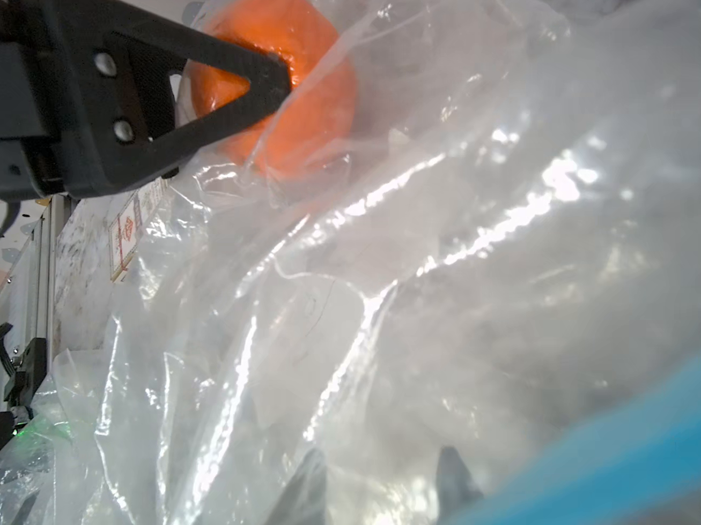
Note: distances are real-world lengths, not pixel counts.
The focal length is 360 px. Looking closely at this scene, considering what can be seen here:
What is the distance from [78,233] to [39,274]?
10.5cm

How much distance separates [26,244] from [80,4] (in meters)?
0.60

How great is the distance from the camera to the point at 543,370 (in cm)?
10.9

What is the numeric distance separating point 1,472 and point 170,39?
388mm

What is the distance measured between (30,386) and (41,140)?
0.38 m

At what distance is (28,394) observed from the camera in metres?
0.39

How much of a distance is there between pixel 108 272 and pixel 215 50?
29.8 cm

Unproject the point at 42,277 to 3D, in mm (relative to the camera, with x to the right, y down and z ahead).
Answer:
(-383, 17, 488)

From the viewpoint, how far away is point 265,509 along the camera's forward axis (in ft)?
0.54

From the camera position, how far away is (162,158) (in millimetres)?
136

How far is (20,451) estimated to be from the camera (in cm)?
32.7

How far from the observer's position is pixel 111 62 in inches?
5.11

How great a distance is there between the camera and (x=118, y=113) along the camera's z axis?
0.429 feet

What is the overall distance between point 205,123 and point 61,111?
4.3 centimetres

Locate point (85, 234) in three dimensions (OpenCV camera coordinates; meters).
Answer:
(-0.294, -0.029, 0.431)

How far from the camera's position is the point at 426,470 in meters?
0.12

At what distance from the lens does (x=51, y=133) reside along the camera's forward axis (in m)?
0.13

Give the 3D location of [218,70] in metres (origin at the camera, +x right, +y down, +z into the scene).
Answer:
(-0.051, -0.070, 0.146)
